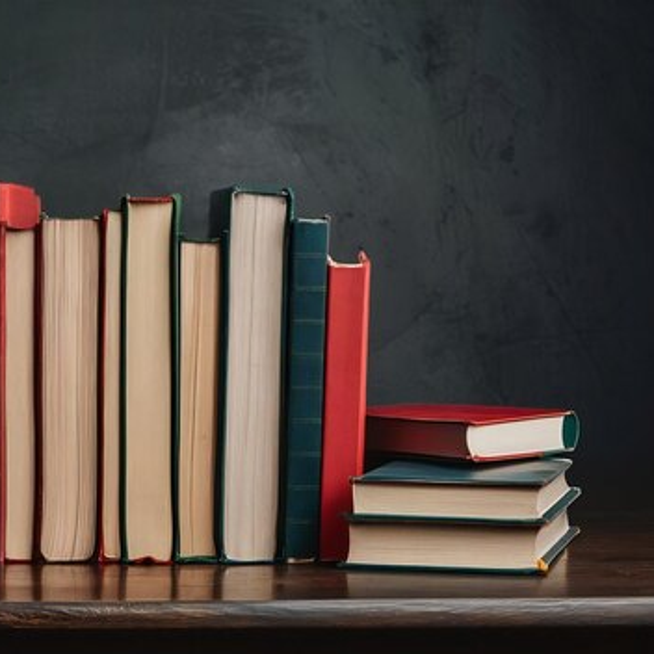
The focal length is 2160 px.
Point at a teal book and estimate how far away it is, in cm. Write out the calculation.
Position in the image: (251, 368)
Edges: (248, 562), (255, 190)
Apparent size = √((255 − 248)² + (562 − 190)²) = 372 px
Actual size ≈ 23.5 cm
Depth = focal length × actual size / apparent size = 2160 × 23.5 / 372 = 136.5 cm
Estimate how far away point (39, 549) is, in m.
1.370
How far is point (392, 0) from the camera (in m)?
1.896
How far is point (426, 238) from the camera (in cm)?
189.7
